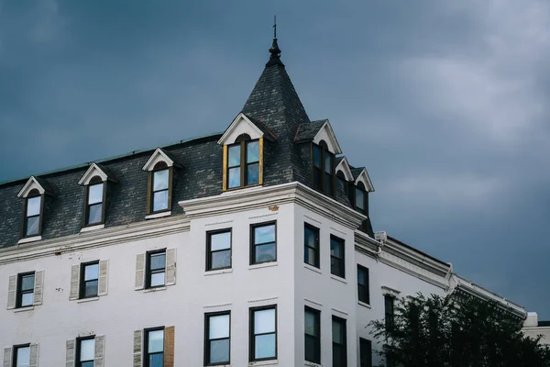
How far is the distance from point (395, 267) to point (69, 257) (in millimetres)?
16202

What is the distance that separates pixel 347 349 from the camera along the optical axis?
47375 mm

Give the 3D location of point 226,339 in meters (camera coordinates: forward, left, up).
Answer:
(45.53, 2.03, -6.60)

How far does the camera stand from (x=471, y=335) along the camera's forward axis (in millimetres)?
46781

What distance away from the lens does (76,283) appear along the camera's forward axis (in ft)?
167

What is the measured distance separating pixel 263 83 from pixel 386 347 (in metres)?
13.6

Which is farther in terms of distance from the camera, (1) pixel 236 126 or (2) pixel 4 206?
(2) pixel 4 206

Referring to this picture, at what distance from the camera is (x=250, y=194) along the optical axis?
4603 cm

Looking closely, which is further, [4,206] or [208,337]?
[4,206]

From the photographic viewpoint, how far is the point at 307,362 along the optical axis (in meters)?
44.5

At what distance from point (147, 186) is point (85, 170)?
5098 mm

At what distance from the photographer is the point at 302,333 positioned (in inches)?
1748

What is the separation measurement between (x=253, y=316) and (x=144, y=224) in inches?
300

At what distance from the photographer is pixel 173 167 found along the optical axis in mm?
49875

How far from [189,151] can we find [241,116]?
477cm

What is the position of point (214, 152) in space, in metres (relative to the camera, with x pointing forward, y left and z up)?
(50.06, 2.79, 1.43)

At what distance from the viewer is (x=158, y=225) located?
49156 millimetres

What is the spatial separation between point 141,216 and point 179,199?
7.06 ft

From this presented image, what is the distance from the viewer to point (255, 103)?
50.6m

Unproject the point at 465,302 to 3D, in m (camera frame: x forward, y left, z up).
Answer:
(55.16, -9.73, -6.07)
